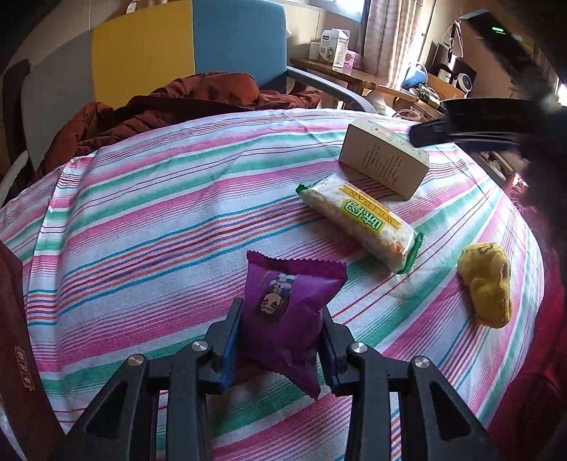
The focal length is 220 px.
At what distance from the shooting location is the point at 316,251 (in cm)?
15.6

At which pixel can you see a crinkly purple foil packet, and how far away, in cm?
(287, 312), 8.6 cm

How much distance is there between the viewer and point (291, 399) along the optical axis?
0.095 meters

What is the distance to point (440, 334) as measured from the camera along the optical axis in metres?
0.122

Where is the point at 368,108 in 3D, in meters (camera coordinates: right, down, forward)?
(0.260, -0.405, 0.499)

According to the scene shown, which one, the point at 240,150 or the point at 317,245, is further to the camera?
the point at 240,150

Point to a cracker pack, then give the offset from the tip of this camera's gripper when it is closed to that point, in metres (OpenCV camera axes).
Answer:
(358, 223), offset (0.059, -0.053, 0.022)

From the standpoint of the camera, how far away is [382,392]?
49 mm

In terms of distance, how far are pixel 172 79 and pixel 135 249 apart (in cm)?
75.6

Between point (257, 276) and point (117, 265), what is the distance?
109 millimetres

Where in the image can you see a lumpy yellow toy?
(485, 287)

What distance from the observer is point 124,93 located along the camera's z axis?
46.5cm

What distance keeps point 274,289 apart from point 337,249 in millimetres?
83

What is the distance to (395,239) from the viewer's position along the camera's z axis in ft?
0.482

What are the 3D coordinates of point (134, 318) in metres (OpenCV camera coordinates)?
(-0.089, 0.043, 0.108)

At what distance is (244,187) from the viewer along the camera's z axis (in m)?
0.186

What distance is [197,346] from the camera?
7.2 centimetres

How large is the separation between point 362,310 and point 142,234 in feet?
0.548

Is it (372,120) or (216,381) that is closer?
(216,381)

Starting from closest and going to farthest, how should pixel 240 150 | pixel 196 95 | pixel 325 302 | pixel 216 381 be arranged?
pixel 216 381 → pixel 325 302 → pixel 240 150 → pixel 196 95
